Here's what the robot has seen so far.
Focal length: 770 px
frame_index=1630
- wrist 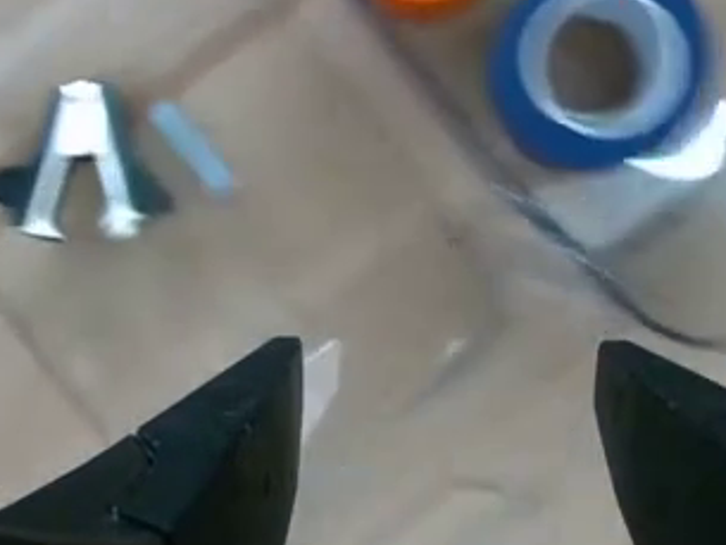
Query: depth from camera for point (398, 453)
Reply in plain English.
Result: 27.7 cm from the camera.
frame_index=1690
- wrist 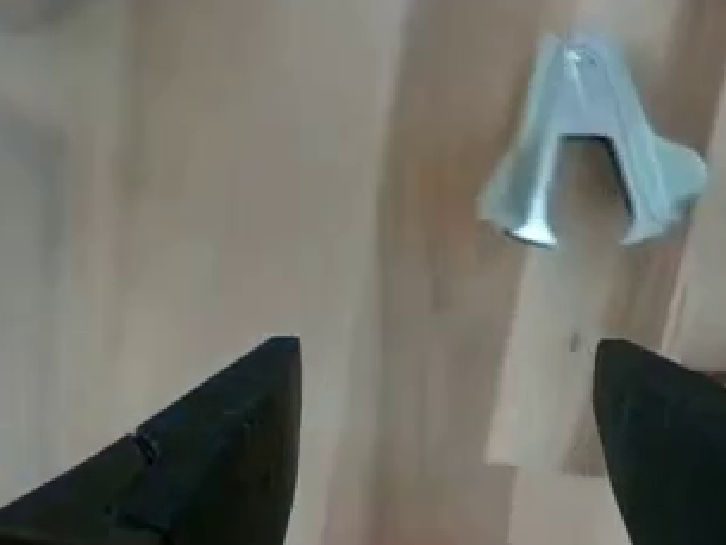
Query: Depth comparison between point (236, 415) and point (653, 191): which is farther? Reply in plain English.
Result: Point (653, 191), I'd say.
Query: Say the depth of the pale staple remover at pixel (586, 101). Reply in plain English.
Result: Estimated at 19.1 cm.
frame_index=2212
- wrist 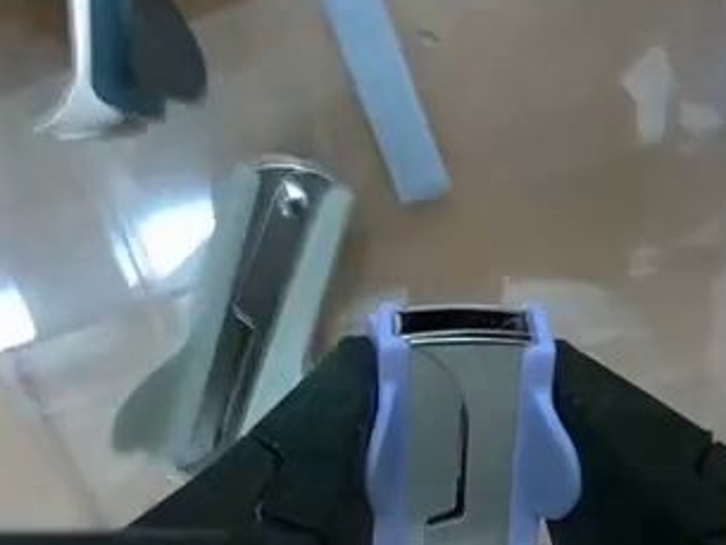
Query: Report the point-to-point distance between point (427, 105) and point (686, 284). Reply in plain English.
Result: Roughly 5.6 cm in a straight line.
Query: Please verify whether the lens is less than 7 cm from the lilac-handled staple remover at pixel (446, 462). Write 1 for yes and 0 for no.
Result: 0
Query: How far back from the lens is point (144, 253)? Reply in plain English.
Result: Point (144, 253) sits about 14.7 cm away.
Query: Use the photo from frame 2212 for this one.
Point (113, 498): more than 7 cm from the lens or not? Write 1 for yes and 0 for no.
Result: 1
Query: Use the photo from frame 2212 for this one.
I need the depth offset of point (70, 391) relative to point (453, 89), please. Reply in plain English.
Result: by 3.0 cm
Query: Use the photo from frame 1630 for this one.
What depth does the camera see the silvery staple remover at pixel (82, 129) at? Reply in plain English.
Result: About 27.5 cm.
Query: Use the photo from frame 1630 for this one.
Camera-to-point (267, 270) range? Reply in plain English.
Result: 27.6 cm from the camera.
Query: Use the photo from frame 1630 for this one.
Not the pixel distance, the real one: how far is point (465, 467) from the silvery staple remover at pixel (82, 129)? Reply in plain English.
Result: About 18.2 cm, straight-line.
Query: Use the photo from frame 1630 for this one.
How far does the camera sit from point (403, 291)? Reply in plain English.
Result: The camera is 27.5 cm from point (403, 291).
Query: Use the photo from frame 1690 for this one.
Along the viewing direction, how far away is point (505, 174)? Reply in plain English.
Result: About 20.4 cm from the camera.
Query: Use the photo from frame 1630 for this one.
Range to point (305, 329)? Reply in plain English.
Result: Its depth is about 27.7 cm.
